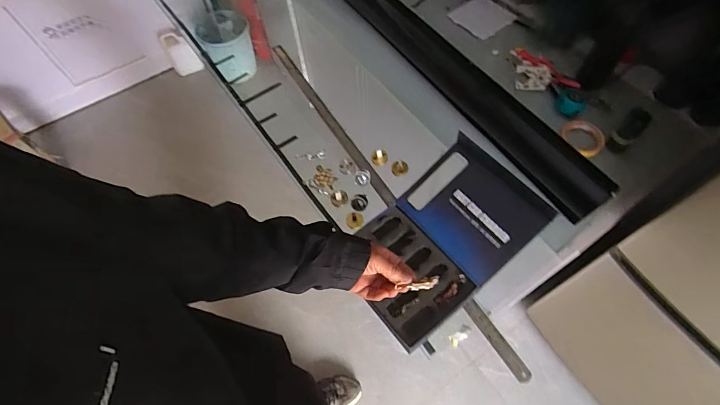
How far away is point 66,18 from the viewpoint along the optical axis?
5.775 feet

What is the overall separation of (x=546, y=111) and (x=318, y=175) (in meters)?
0.59

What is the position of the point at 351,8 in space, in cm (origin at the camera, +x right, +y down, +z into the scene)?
(-2.7, -63.7, 124.8)

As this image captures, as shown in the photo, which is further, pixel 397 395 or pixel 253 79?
pixel 253 79

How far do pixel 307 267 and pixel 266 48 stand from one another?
5.840ft

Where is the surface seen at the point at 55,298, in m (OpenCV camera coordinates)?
(-0.147, 0.046, 0.183)

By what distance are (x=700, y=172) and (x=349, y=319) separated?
1135 millimetres

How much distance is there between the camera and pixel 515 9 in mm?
1105

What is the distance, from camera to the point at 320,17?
130.1 cm

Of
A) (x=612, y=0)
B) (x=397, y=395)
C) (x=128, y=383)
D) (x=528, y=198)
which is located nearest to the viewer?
(x=128, y=383)

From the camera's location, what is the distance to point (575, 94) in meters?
0.94

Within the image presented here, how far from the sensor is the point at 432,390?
134.7cm

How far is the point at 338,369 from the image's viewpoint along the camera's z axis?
4.592 feet

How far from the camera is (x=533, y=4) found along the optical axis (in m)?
1.07

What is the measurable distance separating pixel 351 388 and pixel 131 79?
196.6 centimetres

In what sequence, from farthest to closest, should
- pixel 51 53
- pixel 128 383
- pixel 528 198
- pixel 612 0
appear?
pixel 51 53
pixel 612 0
pixel 528 198
pixel 128 383

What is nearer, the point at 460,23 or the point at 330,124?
the point at 330,124

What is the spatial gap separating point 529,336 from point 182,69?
7.046 feet

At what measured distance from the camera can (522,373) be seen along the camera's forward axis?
67.4 centimetres

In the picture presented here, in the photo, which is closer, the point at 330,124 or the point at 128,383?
the point at 128,383

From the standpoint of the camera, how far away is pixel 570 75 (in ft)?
3.29

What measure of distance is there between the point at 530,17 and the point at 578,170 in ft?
1.78

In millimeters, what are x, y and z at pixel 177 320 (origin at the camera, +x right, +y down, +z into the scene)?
(-125, 80, 259)
